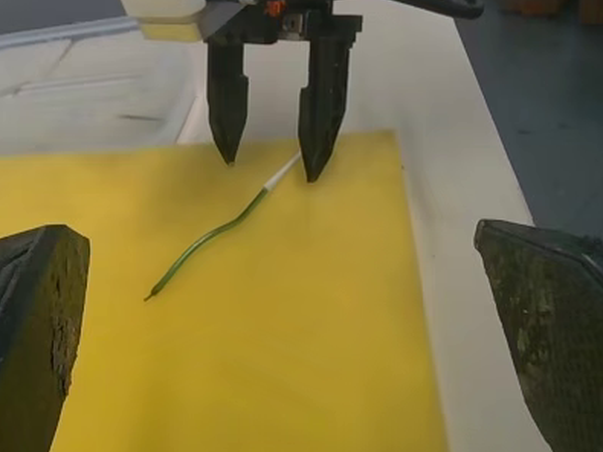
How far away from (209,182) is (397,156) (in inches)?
4.20

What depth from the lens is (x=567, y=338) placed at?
8.1 centimetres

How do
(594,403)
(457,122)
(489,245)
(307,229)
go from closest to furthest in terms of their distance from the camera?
(594,403), (489,245), (307,229), (457,122)

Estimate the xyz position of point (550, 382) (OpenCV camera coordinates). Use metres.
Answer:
(0.033, 0.021, 0.085)

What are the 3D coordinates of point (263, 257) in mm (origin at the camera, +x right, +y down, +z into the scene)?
(-19, 16, 292)

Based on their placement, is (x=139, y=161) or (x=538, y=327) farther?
(x=139, y=161)

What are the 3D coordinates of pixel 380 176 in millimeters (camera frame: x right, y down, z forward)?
(42, -26, 335)

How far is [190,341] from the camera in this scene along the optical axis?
0.255 m

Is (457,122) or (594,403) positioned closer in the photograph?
(594,403)

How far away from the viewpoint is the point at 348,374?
23.6cm

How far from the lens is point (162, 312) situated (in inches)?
10.62

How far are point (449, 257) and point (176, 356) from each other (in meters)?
0.135

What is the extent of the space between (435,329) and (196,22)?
0.161 m

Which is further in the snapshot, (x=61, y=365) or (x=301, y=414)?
(x=301, y=414)

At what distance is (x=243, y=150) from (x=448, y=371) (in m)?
0.183

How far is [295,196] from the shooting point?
1.074 ft

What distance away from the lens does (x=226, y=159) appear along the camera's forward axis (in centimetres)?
35.1

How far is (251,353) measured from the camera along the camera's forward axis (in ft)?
0.811

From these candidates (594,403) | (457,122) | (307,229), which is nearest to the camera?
(594,403)

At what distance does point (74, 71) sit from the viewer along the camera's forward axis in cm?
52.3

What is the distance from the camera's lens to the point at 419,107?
406mm

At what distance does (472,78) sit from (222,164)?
18.9cm

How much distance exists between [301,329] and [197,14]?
13.6cm
